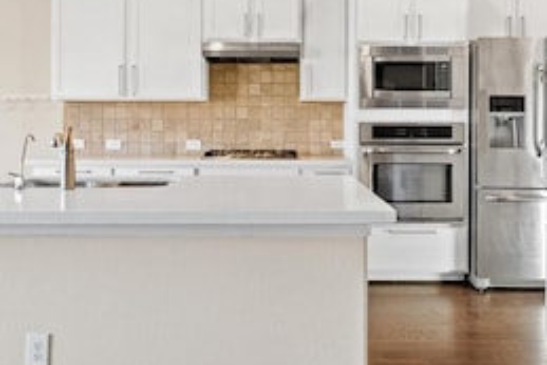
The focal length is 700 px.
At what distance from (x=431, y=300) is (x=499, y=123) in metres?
1.31

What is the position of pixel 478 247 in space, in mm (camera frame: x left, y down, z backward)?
(-1415, 441, -4900)

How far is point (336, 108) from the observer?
18.3 feet

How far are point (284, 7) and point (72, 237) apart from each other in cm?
296

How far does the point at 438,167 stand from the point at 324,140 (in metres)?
1.05

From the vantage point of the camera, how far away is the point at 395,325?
13.3 ft

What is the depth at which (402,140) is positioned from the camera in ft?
16.1

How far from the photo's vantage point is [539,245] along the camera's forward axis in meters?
4.87

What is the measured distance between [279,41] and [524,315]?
2.45m

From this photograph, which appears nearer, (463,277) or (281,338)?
(281,338)

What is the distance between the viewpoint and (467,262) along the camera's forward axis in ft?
16.4

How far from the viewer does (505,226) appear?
4.87 meters

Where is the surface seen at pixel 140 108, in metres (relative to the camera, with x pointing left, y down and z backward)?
(1.06, -0.60, -5.60)

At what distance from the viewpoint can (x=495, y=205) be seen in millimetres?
4865

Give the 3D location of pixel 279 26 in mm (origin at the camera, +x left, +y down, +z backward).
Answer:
(-47, -1135, -5006)

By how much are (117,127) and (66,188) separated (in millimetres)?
2881

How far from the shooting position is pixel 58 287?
257 centimetres

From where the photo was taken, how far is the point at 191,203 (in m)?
2.43

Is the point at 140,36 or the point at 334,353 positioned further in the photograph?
the point at 140,36

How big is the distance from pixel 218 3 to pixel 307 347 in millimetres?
3100

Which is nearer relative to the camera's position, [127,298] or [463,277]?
[127,298]
